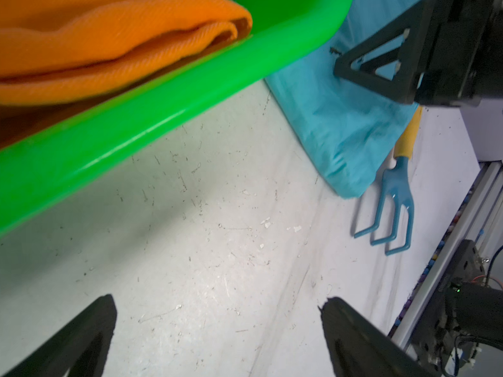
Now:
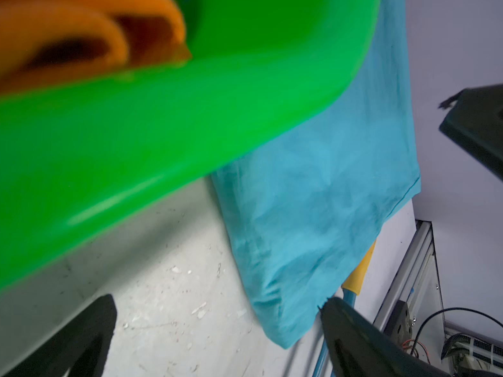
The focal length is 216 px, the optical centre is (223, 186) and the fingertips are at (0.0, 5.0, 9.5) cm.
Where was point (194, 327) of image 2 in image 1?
[263, 233]
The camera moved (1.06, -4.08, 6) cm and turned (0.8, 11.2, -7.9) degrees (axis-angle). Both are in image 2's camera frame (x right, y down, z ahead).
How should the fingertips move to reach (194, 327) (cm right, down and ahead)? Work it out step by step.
In image 1: (263, 233)
Lens distortion: small
Corrected for the turn = (263, 233) rotated by (-0.8, -11.2, 7.9) degrees = (214, 238)
Disparity in y = 238 - 327 = -89 px
Pixels from centre = 238 - 186 = 52 px
Depth = (focal length · move down - pixels from centre · move ahead) / disparity = (216 · (-4.08) - 52 · 6) / (-89) = (-881.28 - 312) / (-89) = -1193.28 / (-89) = 13.4 cm
Right of the camera ≈ -1.8 cm
Down from the camera ≈ 8.2 cm
From the fingertips = (right, down, depth) - fingertips = (-1.8, 8.2, 13.4) - (0.0, 5.0, 9.5) = (-1.8, 3.2, 3.9) cm
Between the fingers? no
